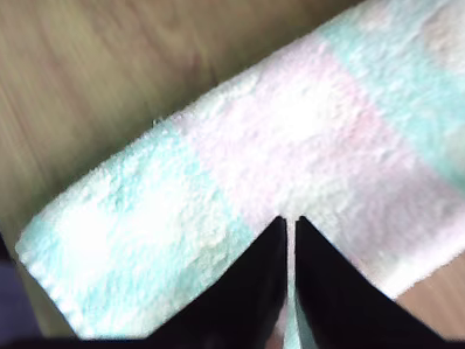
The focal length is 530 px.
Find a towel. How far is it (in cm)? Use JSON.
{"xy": [333, 131], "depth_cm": 23.2}
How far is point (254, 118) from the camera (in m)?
0.23
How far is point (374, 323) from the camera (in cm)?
8.1
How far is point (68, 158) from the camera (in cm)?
24.9
